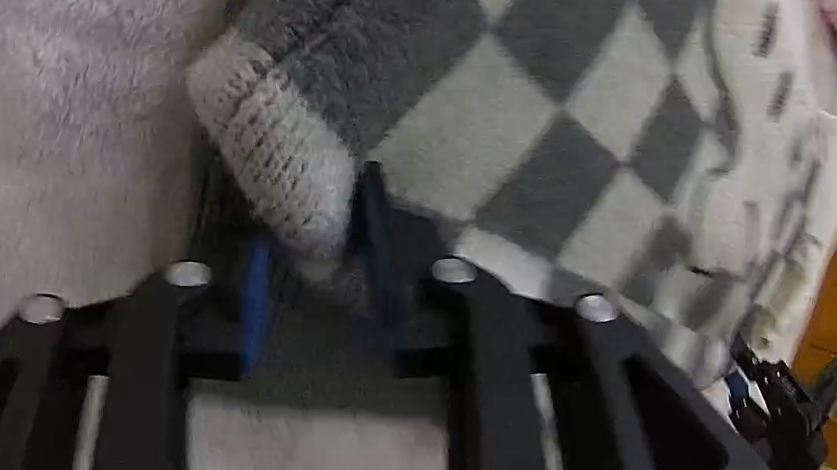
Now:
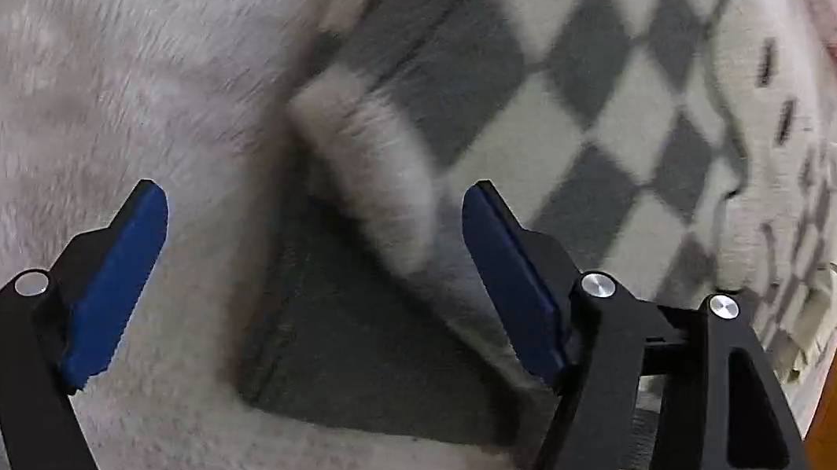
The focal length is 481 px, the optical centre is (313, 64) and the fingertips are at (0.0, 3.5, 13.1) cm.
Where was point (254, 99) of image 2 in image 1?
[161, 54]
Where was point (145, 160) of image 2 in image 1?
[44, 126]
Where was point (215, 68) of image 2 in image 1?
[117, 20]
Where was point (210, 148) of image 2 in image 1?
[113, 110]
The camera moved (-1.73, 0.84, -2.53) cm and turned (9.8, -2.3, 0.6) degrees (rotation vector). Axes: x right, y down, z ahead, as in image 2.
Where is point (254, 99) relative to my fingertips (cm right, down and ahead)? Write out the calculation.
Match in image 1: (161, 54)
Lens distortion: small
With the camera's turn undone = (161, 54) rotated by (-9.8, 2.3, -0.6) degrees = (181, 138)
Parallax in x = 181 - 254 = -73 px
Pixels from centre = 181 - 313 = -132 px
Depth = (focal length * move right - pixels from centre * move ahead) / parallax = (481 * (-1.73) - (-132) * (-2.53)) / (-73) = (-832.13 - 333.96) / (-73) = -1166.09 / (-73) = 16.0 cm
Right of the camera = (x - centre x) * depth / focal length = (254 - 313) * 16.0 / 481 = -2.0 cm
Down from the camera = (y - centre y) * depth / focal length = (99 - 64) * 16.0 / 481 = 1.2 cm
Offset = (right, down, depth) - fingertips = (-2.0, 1.2, 16.0) - (0.0, 3.5, 13.1) = (-2.0, -2.3, 2.9) cm
Between the fingers? no
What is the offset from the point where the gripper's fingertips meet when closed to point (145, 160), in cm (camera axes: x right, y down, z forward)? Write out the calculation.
Match in image 1: (44, 126)
Lens distortion: too large to triangulate
Depth ≈ 14.2 cm
Right of the camera ≈ -5.2 cm
Down from the camera ≈ 3.0 cm
Offset = (right, down, depth) - fingertips = (-5.2, 3.0, 14.2) - (0.0, 3.5, 13.1) = (-5.2, -0.5, 1.1) cm
Between the fingers? no
